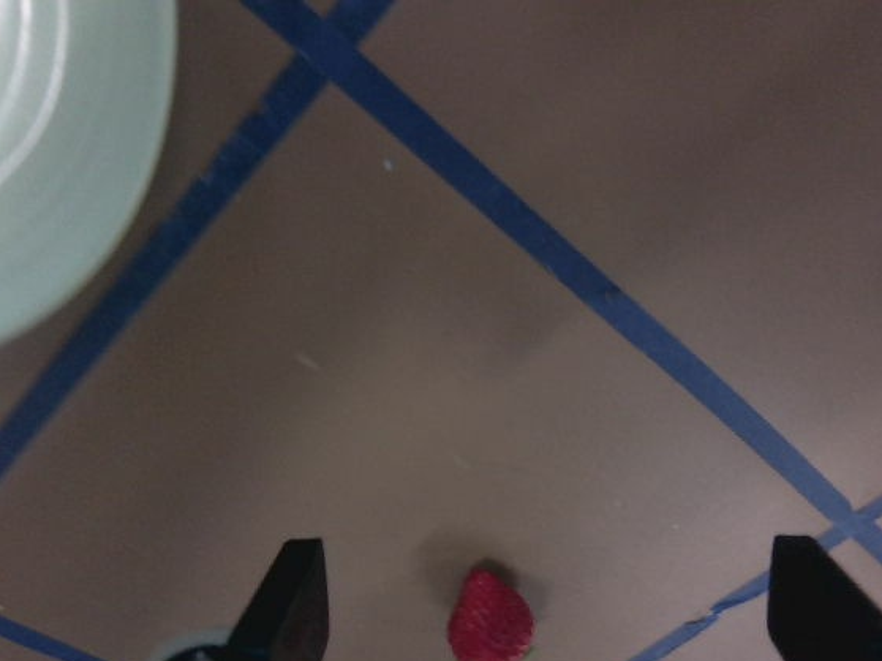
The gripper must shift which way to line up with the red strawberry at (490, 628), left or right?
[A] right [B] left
[B]
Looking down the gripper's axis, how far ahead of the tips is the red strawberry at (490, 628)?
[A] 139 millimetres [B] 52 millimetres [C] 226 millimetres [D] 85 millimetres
[D]
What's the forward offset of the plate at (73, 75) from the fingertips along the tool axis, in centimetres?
2.4 centimetres
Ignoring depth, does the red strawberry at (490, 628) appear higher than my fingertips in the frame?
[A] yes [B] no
[B]
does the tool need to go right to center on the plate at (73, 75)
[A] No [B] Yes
[A]
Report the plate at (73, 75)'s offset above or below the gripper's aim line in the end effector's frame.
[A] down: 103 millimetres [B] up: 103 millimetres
[B]
